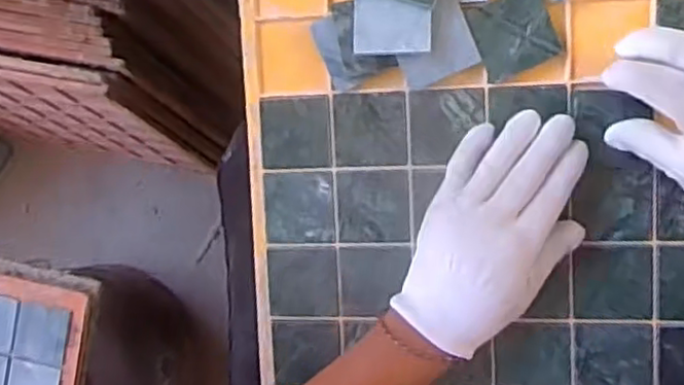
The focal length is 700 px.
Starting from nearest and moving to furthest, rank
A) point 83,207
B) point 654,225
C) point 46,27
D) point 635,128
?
1. point 635,128
2. point 654,225
3. point 46,27
4. point 83,207

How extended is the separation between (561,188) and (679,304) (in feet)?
0.38

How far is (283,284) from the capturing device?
0.50 metres

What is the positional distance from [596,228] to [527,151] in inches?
2.98

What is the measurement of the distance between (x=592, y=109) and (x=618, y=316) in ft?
0.45

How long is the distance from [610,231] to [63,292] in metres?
0.48

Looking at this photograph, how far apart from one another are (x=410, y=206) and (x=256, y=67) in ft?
0.48

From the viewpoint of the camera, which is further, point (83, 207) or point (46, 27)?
point (83, 207)

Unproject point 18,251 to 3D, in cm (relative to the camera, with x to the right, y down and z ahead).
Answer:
(-45.8, 8.3, 101.2)

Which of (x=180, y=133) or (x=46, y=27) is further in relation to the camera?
(x=180, y=133)

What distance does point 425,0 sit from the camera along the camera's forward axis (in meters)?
0.44

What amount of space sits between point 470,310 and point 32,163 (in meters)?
0.87

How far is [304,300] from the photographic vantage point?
1.633 feet

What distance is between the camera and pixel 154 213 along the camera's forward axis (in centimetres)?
102.5

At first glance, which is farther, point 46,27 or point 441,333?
point 46,27

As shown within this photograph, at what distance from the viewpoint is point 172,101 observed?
2.583 feet

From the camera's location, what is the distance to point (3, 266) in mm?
663

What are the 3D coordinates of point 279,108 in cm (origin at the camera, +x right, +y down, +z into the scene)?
(-4.4, -5.9, 49.2)

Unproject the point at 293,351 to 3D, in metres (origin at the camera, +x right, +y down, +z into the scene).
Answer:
(-0.034, 0.113, 0.502)

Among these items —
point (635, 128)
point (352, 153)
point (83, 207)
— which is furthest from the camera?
point (83, 207)

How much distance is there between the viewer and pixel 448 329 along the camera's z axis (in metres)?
0.42

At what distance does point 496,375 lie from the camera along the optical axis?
1.551 feet

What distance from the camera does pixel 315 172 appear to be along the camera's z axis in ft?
1.60
